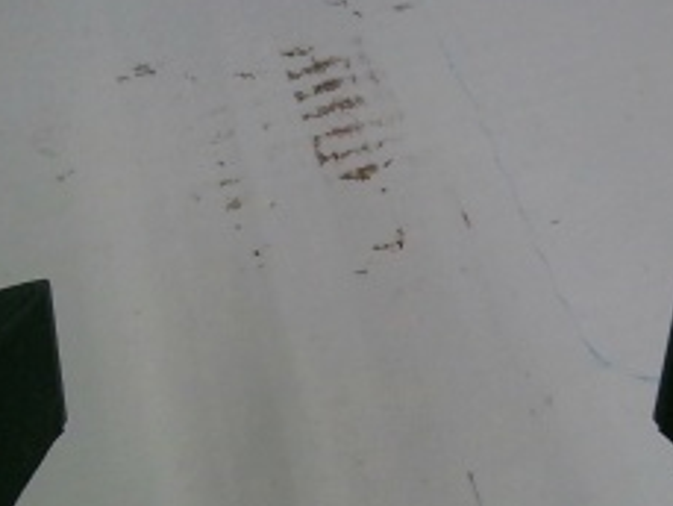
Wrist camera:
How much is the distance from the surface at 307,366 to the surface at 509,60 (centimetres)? 17.6 centimetres
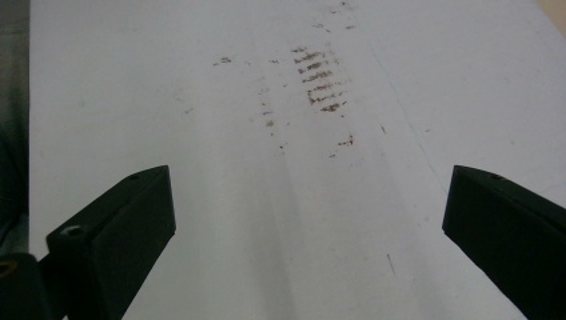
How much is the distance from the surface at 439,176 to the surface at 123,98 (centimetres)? 26.7 centimetres
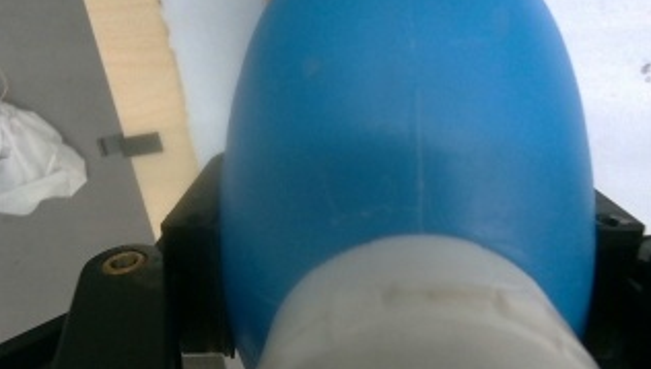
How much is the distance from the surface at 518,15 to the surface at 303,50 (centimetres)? 3.6 centimetres
